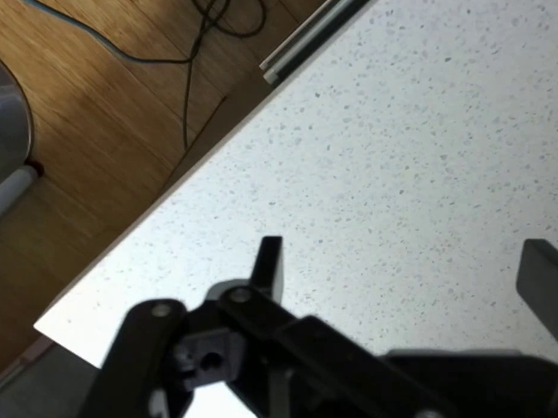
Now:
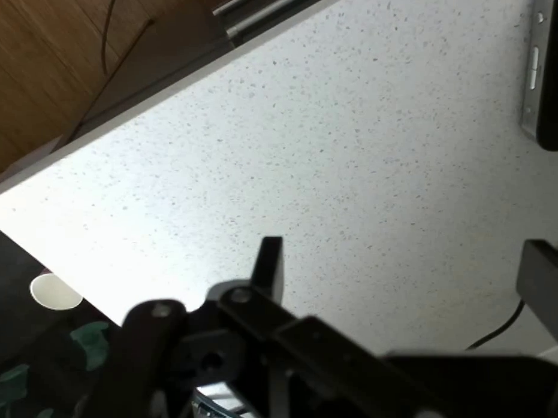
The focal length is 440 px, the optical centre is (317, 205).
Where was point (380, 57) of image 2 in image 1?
[454, 54]
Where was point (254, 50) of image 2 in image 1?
[289, 86]
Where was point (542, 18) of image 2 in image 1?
out of view
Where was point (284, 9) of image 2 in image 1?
[323, 32]
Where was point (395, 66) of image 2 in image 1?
[478, 61]
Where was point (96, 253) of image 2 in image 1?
hidden
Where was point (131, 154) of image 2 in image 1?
[175, 239]
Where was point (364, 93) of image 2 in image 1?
[443, 107]
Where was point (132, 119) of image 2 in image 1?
[168, 198]
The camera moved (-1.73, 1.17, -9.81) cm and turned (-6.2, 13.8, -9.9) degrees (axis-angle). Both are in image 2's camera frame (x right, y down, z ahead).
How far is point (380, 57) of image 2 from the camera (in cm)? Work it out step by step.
Same point in image 1: (454, 54)
Lens distortion: small
With the camera's turn undone = (454, 54) rotated by (6.2, -13.8, 9.9) degrees = (375, 25)
Parallax in y = 25 - 57 = -32 px
Pixels from centre = 25 - 205 = -180 px
Depth = (focal length × move down - pixels from centre × move ahead) / parallax = (440 × 1.17 - (-180) × (-9.81)) / (-32) = (514.8 - 1765.8) / (-32) = -1251 / (-32) = 39.1 cm
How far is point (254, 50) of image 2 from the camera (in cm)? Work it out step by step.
Same point in image 1: (289, 86)
Lens distortion: small
With the camera's turn undone = (289, 86) rotated by (6.2, -13.8, 9.9) degrees = (203, 14)
Parallax in x = 203 - 254 = -51 px
Pixels from centre = 203 - 317 = -114 px
Depth = (focal length × move right - pixels from centre × move ahead) / parallax = (440 × (-1.73) - (-114) × (-9.81)) / (-51) = (-761.2 - 1118.34) / (-51) = -1879.54 / (-51) = 36.9 cm
